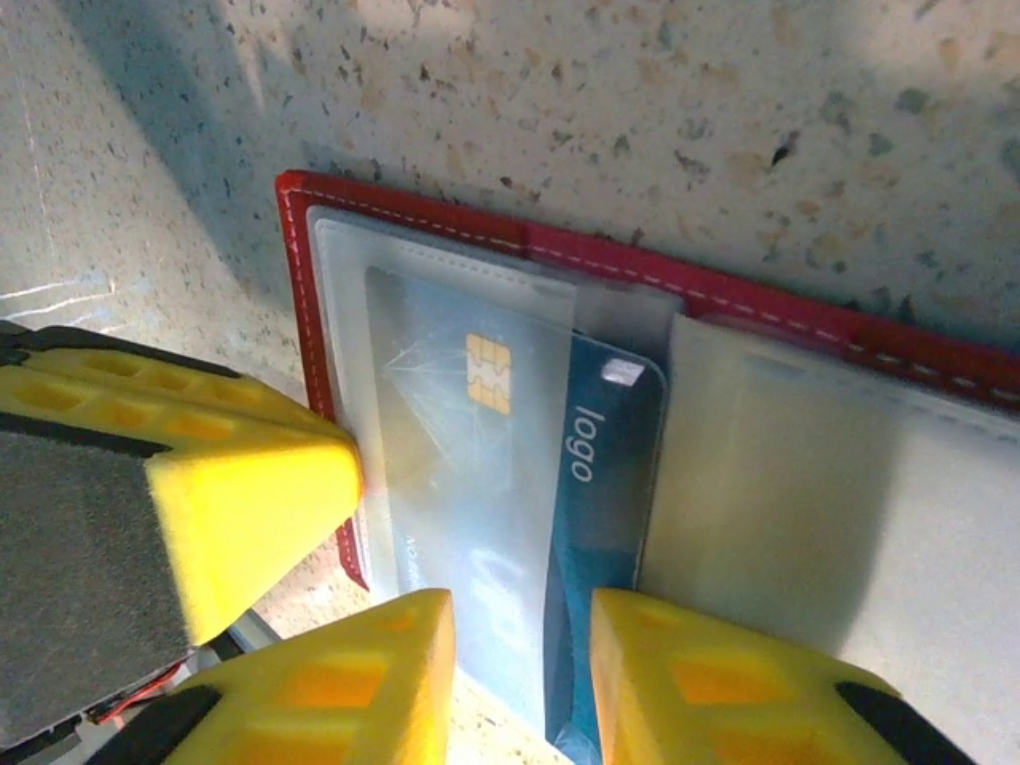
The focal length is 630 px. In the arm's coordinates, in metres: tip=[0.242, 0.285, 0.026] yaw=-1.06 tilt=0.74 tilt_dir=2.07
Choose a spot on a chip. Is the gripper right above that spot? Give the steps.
Chip: pixel (490, 373)
Spot straight below the gripper: (559, 587)
Gap right in the image ≈ -0.013 m
Gap up in the image ≈ 0.034 m
Image right, in the arm's axes = (cos(yaw), sin(yaw)) = (cos(-1.06), sin(-1.06)) = (0.489, -0.872)
Image up, in the arm's axes = (-sin(yaw), cos(yaw)) = (0.872, 0.489)
Move = gap right × image right + gap up × image up = -0.013 × (0.489, -0.872) + 0.034 × (0.872, 0.489) = (0.023, 0.028) m
New position = tip + move = (0.242, 0.285) + (0.023, 0.028) = (0.265, 0.313) m
Distance to move = √(0.023² + 0.028²) = 0.036 m
Lined up (within 0.02 m)? 0.036 ≥ 0.02, so no
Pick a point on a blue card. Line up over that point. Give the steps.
Blue card: pixel (604, 480)
Spot straight below the gripper: (559, 587)
Gap right in the image ≈ 0.007 m
Gap up in the image ≈ 0.023 m
Image right, in the arm's axes = (cos(yaw), sin(yaw)) = (cos(-1.06), sin(-1.06)) = (0.489, -0.872)
Image up, in the arm's axes = (-sin(yaw), cos(yaw)) = (0.872, 0.489)
Move = gap right × image right + gap up × image up = 0.007 × (0.489, -0.872) + 0.023 × (0.872, 0.489) = (0.023, 0.005) m
New position = tip + move = (0.242, 0.285) + (0.023, 0.005) = (0.265, 0.290) m
Distance to move = √(0.023² + 0.005²) = 0.024 m
Lined up already (within 0.02 m)? 0.024 ≥ 0.02, so no
